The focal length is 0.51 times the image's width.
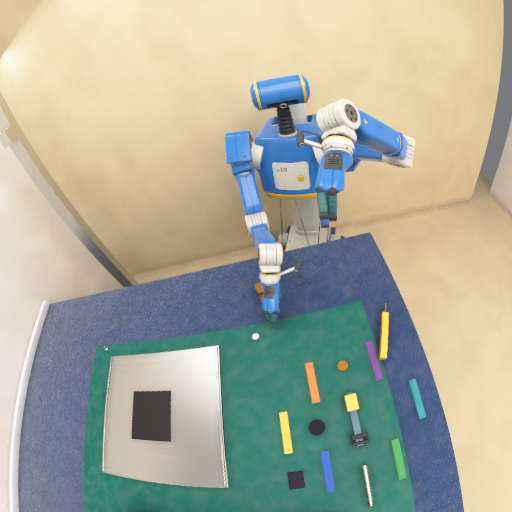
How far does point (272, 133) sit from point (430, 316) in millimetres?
1434

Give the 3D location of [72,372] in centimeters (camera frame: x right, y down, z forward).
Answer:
(-82.4, 52.3, 89.5)

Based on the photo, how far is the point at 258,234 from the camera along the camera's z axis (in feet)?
3.091

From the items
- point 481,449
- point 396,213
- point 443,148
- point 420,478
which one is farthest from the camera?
point 396,213

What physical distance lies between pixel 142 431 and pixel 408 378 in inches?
34.28

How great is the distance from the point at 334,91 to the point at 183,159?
0.980 meters

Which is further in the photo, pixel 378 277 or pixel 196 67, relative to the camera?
pixel 196 67

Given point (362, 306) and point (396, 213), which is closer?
point (362, 306)

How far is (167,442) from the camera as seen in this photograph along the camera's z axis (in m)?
0.656

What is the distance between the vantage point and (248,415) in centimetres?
68.7

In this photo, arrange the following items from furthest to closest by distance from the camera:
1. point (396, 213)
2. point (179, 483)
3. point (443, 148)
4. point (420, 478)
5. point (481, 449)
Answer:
point (396, 213)
point (443, 148)
point (481, 449)
point (179, 483)
point (420, 478)

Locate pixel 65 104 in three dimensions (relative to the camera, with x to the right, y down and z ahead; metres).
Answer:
(-1.105, -0.879, 1.058)

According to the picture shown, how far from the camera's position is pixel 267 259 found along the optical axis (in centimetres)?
79.0

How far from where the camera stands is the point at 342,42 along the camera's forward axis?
1008 millimetres

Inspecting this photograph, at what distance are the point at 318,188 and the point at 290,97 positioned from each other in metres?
0.560

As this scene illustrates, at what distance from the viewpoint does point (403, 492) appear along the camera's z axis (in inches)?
16.60

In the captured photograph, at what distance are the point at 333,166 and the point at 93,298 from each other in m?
1.265

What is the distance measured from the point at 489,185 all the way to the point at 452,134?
1184 mm

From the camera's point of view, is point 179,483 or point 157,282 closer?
point 179,483

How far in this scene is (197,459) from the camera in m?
0.609

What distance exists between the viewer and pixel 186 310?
0.991m

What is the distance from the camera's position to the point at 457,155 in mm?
1546

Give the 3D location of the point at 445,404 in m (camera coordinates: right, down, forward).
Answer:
(1.064, 0.834, 1.034)
